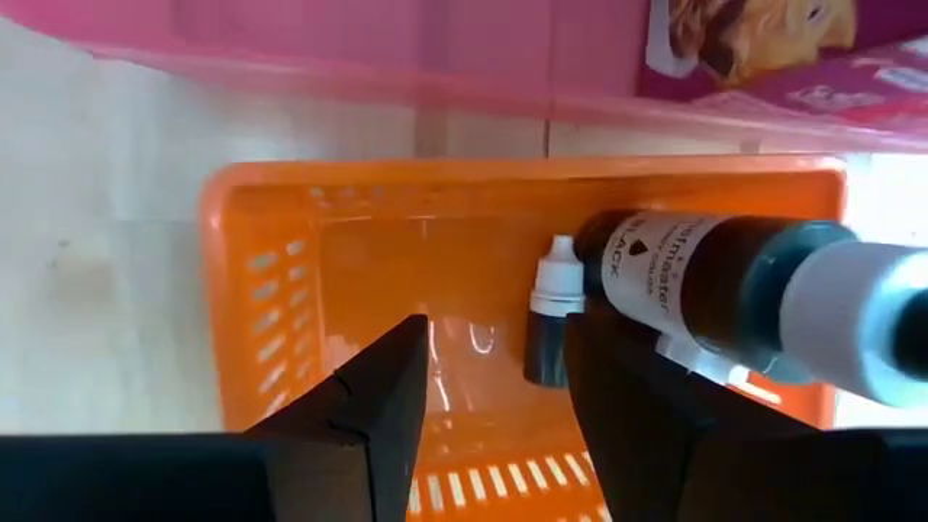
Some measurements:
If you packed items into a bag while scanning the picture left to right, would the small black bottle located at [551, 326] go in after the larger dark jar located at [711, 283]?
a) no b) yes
a) no
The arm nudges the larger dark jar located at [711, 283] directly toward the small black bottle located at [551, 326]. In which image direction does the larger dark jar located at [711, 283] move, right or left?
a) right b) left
b) left
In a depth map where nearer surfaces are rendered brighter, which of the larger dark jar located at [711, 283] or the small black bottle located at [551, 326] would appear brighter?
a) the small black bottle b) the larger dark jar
b) the larger dark jar
